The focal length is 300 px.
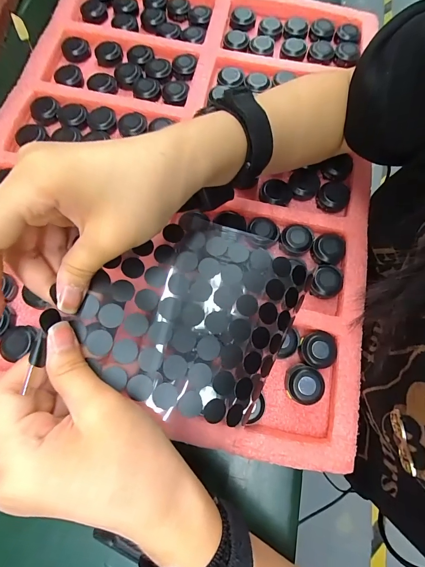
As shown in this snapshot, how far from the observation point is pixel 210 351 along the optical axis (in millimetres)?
176

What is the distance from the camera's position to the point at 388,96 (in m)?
0.20

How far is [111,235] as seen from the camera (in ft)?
0.46

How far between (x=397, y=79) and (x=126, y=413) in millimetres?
257

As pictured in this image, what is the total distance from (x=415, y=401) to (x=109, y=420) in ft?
0.56

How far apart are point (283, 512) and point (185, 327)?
0.17m

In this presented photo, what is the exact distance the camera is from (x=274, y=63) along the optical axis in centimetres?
34.1

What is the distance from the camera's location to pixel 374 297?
19.4 centimetres

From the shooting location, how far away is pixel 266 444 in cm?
21.9

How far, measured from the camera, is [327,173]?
0.30 meters

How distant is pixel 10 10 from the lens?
1.249 feet

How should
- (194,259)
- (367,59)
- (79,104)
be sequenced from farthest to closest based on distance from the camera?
(79,104), (367,59), (194,259)

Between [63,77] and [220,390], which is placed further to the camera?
[63,77]

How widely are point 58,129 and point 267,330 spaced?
30.0 cm

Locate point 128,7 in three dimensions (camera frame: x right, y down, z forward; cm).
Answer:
(-10.3, -33.5, 36.6)

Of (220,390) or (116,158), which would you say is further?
(220,390)

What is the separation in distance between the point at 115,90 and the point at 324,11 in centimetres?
26.9

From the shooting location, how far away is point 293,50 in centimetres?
34.7

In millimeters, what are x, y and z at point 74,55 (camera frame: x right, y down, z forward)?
(-156, -258, 342)

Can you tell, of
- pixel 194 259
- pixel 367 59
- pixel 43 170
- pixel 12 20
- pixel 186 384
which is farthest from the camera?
pixel 12 20

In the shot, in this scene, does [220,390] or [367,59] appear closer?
[220,390]

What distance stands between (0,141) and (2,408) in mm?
285

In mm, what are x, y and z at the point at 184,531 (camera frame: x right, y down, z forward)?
(-13, 112, 136)
